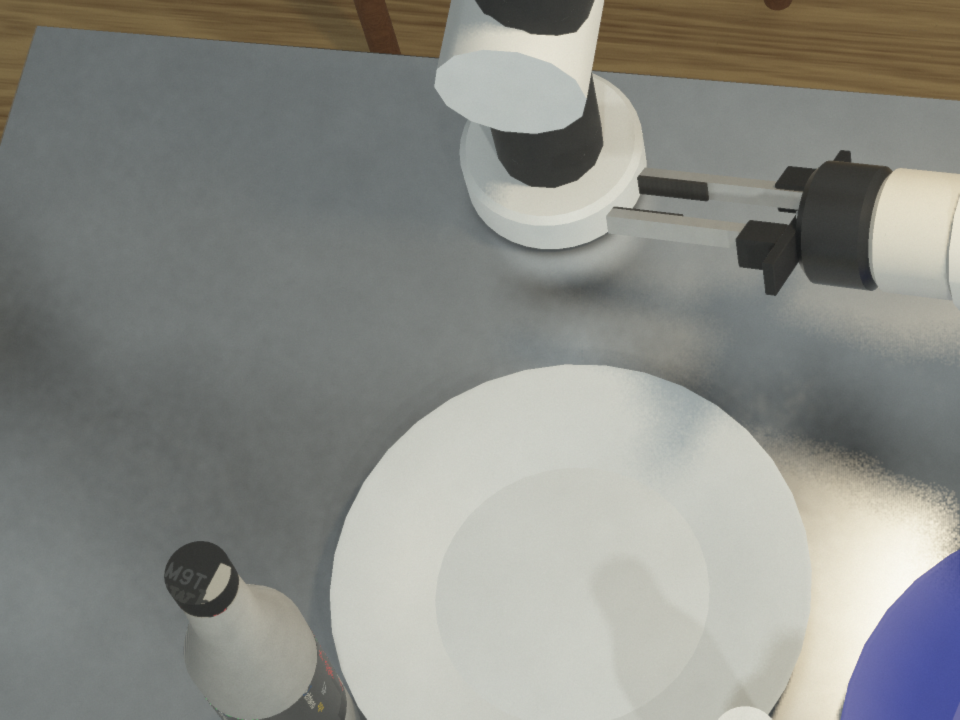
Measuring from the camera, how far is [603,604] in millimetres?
1278

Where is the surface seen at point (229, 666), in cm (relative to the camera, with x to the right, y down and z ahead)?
(-11.5, 14.1, 111.9)

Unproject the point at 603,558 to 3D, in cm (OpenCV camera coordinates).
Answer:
(6.5, 10.5, 128.9)

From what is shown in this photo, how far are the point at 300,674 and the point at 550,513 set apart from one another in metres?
0.211

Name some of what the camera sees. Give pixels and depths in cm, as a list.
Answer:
- bottle [250, 644]: 111.3 cm

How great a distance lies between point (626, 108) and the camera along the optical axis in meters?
1.374

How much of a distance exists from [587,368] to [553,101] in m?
0.156

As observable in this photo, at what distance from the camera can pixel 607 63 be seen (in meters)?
2.352

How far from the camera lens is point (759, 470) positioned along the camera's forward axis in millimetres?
1282

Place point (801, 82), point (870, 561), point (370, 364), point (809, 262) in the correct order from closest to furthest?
1. point (809, 262)
2. point (870, 561)
3. point (370, 364)
4. point (801, 82)

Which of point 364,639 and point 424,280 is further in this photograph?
point 424,280

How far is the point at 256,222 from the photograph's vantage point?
4.648 ft

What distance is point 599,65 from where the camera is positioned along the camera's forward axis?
2.353 meters

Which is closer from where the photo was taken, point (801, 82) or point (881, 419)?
point (881, 419)

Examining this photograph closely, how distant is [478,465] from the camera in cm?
131.8

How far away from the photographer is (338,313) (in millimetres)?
1382

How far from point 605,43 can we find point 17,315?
106.6 centimetres

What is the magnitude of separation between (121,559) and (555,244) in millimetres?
298
